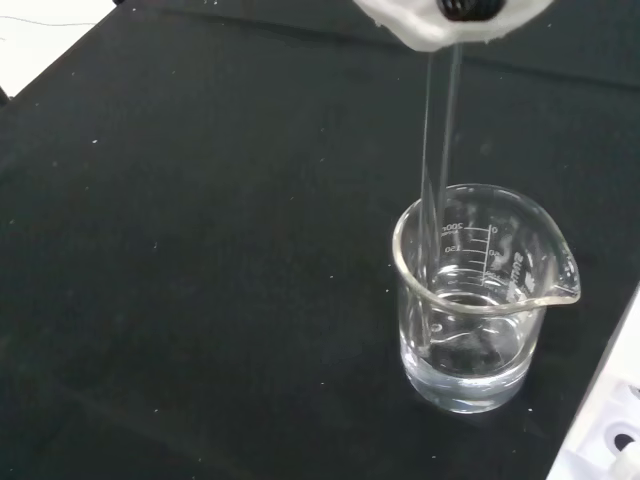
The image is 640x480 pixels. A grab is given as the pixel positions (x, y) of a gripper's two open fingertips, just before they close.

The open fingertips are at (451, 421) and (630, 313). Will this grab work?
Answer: No

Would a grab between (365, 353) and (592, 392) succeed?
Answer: No

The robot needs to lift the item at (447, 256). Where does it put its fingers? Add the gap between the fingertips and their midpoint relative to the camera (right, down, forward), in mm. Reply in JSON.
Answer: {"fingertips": [[376, 272], [589, 303]], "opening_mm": 90, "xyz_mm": [68, 20, 267]}

